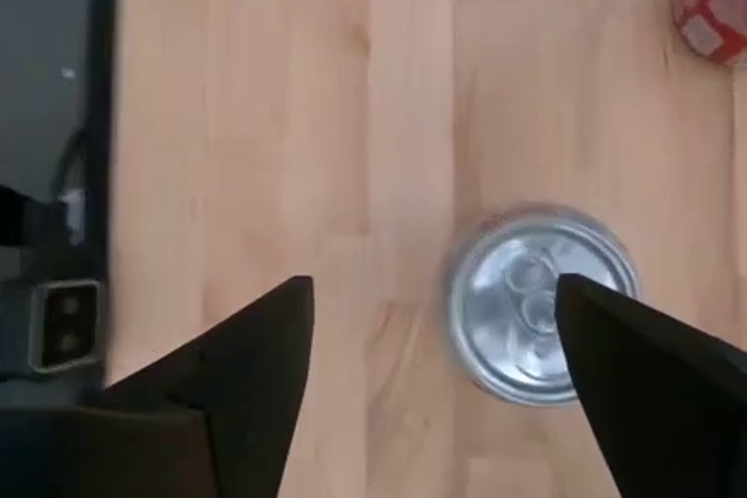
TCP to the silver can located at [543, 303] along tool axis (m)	0.04
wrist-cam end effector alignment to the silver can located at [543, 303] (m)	0.03 to the right and 0.03 down
